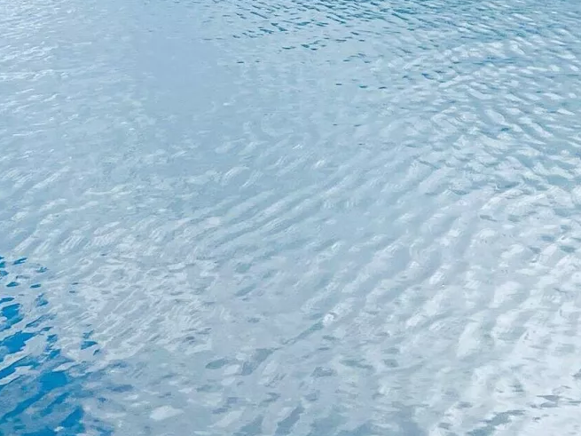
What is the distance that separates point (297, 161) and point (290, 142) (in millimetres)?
320

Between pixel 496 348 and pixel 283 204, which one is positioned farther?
pixel 283 204

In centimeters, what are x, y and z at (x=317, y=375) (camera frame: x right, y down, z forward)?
(11, 66, 510)

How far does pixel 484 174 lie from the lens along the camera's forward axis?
7.16 metres

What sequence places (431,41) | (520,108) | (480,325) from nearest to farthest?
1. (480,325)
2. (520,108)
3. (431,41)

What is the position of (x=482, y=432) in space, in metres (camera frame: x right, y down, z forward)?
(0.74, 0.83, 4.78)

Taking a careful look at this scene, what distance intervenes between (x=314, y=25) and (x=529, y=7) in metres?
2.17

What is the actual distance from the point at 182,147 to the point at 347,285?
6.59ft

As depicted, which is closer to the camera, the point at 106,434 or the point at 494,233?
the point at 106,434

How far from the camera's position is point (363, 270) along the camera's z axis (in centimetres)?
598

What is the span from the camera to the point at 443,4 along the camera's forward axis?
11152 millimetres

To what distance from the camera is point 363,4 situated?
11080mm

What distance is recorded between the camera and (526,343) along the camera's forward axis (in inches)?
213

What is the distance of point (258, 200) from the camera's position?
22.0ft

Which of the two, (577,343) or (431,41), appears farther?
(431,41)

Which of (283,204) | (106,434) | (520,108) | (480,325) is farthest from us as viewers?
(520,108)

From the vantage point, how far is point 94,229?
6.30 metres

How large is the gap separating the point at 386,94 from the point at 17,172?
2866 millimetres

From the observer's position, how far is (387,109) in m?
8.20

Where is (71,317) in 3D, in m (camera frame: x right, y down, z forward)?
(-1.02, 0.47, 5.45)

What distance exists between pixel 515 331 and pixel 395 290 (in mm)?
618

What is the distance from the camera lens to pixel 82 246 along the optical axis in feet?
20.0

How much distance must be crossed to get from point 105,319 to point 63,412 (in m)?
0.79
